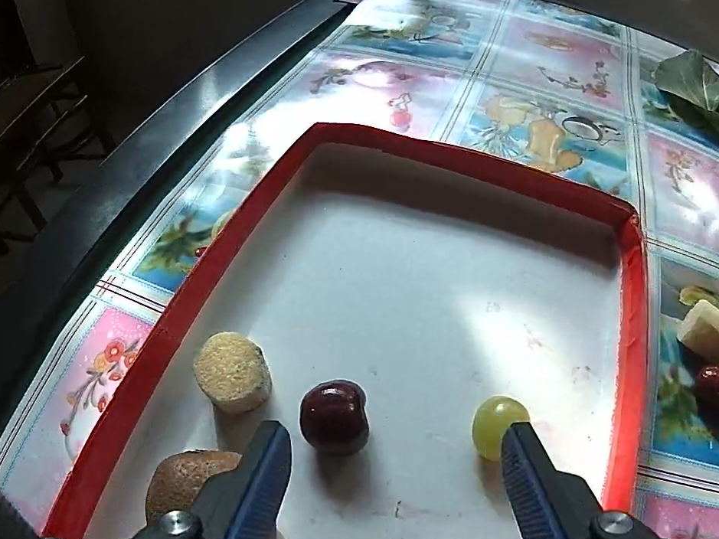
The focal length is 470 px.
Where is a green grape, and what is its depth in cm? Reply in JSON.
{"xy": [497, 414], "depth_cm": 17.8}
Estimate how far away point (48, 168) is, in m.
1.378
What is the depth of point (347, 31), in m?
0.411
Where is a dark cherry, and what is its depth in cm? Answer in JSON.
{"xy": [334, 407], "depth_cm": 17.5}
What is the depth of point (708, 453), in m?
0.192
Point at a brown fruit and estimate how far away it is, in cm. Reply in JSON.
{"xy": [717, 390], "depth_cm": 19.5}
